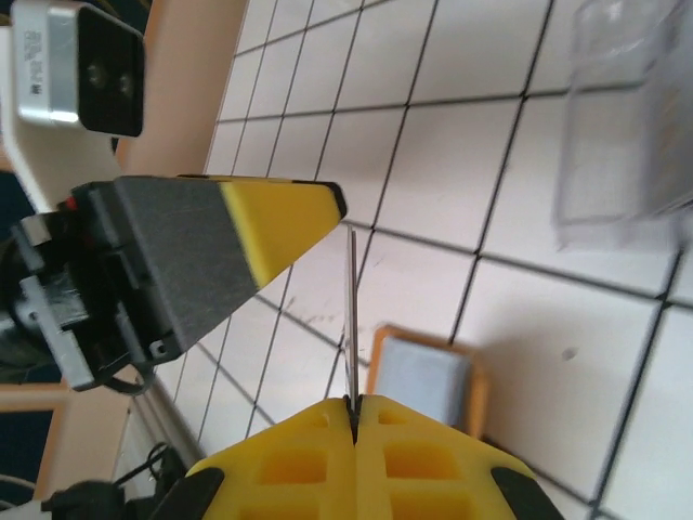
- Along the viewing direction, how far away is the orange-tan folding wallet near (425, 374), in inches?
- 10.5 in
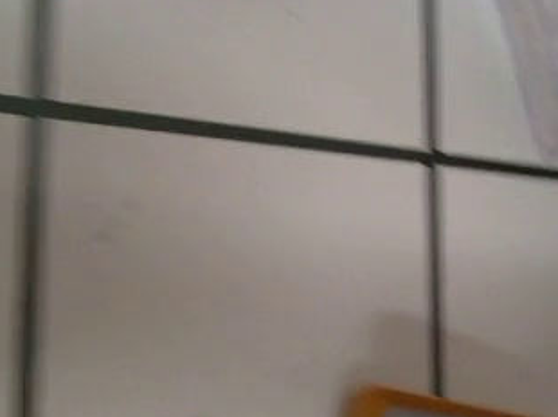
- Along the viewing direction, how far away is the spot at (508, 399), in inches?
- 7.4 in
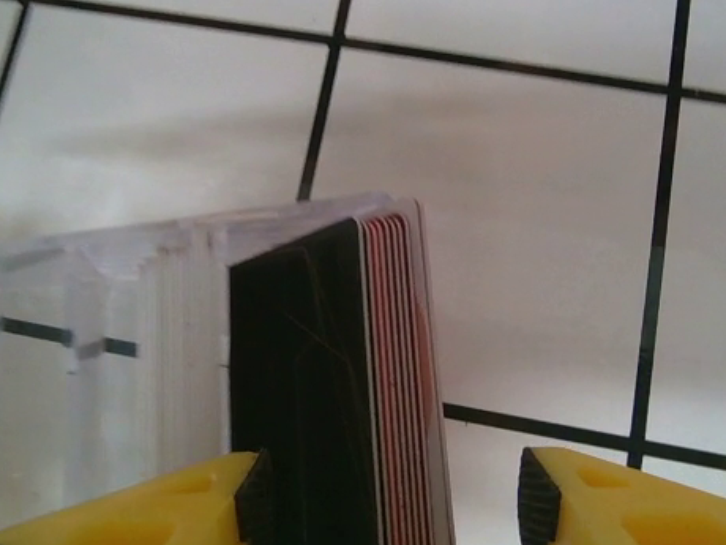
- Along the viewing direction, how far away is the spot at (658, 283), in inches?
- 6.6 in
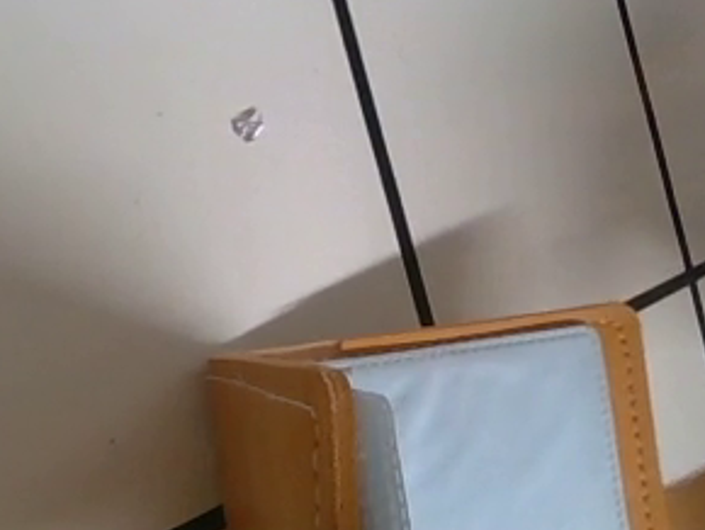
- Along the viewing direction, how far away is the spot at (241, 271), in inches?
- 6.6 in
